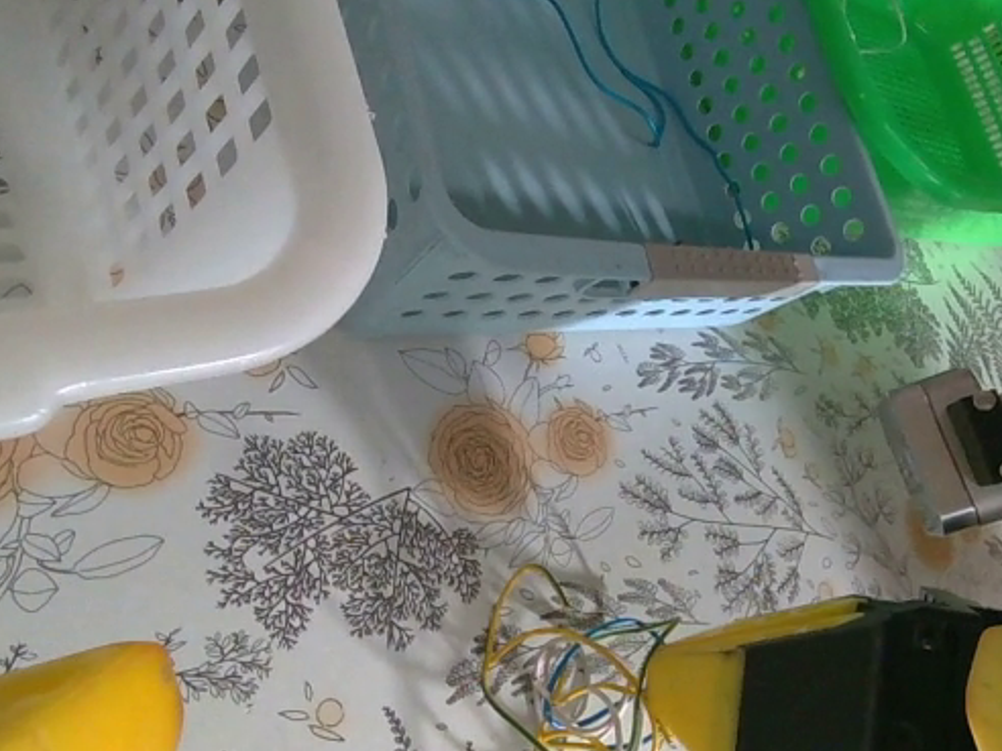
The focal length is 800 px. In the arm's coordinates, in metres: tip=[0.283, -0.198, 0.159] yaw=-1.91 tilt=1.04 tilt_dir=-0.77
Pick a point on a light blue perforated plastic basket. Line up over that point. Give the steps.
Light blue perforated plastic basket: at (538, 216)
Where the gripper would land: (244, 727)
Gap right in the image ≈ 0.082 m
Gap up in the image ≈ 0.189 m
Image right, in the arm's axes = (cos(yaw), sin(yaw)) = (cos(-1.91), sin(-1.91)) = (-0.333, -0.943)
Image up, in the arm's axes = (-sin(yaw), cos(yaw)) = (0.943, -0.333)
Move = gap right * image right + gap up * image up = 0.082 * (-0.333, -0.943) + 0.189 * (0.943, -0.333) = (0.151, -0.140) m
New position = tip + move = (0.283, -0.198) + (0.151, -0.140) = (0.434, -0.338) m
Length of the move = sqrt(0.151^2 + (-0.140)^2) = 0.206 m
Lined up before the move (within 0.02 m)? 0.206 >= 0.02, so no
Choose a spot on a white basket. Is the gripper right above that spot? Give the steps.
White basket: at (145, 192)
Where the gripper would land: (244, 727)
Gap right in the image ≈ -0.054 m
Gap up in the image ≈ 0.114 m
Image right, in the arm's axes = (cos(yaw), sin(yaw)) = (cos(-1.91), sin(-1.91)) = (-0.333, -0.943)
Image up, in the arm's axes = (-sin(yaw), cos(yaw)) = (0.943, -0.333)
Move = gap right * image right + gap up * image up = -0.054 * (-0.333, -0.943) + 0.114 * (0.943, -0.333) = (0.125, 0.013) m
New position = tip + move = (0.283, -0.198) + (0.125, 0.013) = (0.408, -0.185) m
Length of the move = sqrt(0.125^2 + 0.013^2) = 0.126 m
Lined up (within 0.02 m)? 0.126 >= 0.02, so no
